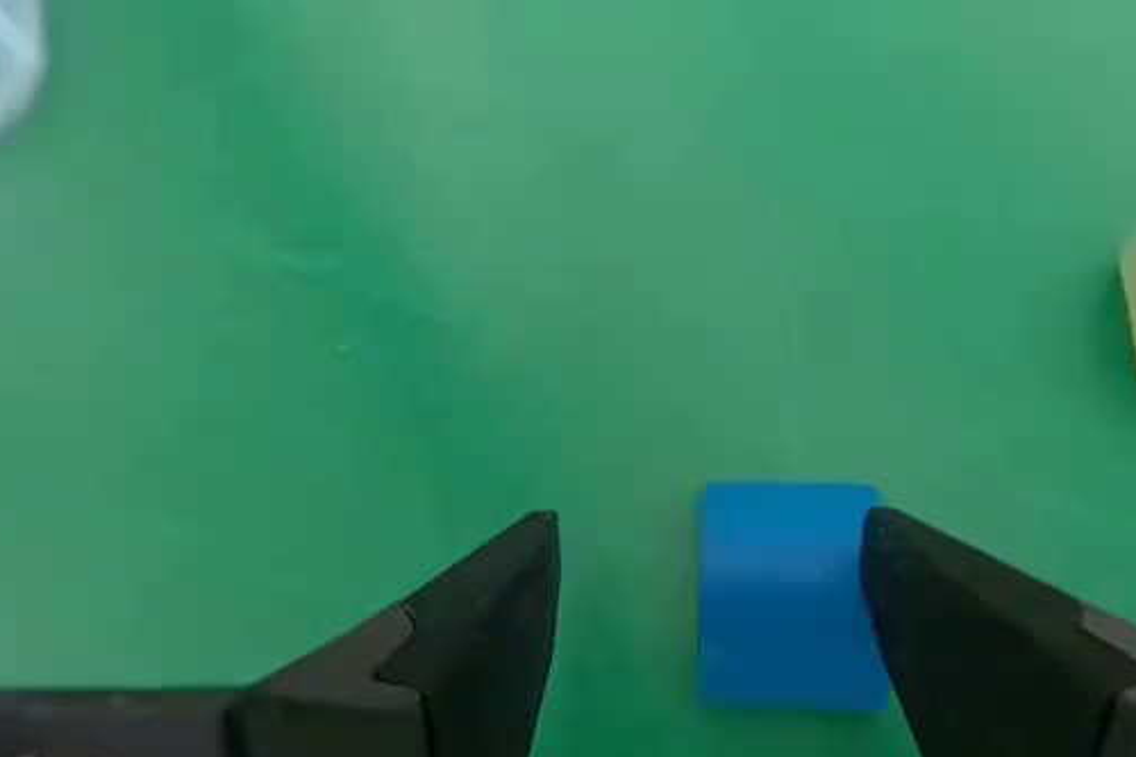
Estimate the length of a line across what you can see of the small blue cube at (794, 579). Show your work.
Physical size: about 3.6 cm
Endpoints: (794, 483), (794, 708)
Size in the image = 708 - 483 = 225 px
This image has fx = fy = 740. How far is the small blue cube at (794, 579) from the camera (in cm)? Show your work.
Distance from the camera = focal length * physical size / size in the image = 740 * 3.6 / 225 = 11.8 cm
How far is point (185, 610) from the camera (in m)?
0.14
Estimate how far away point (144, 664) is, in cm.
13.6
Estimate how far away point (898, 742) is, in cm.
12.1
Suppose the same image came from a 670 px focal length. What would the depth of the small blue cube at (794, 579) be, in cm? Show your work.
Distance from the camera = focal length * physical size / size in the image = 670 * 3.6 / 225 = 10.7 cm
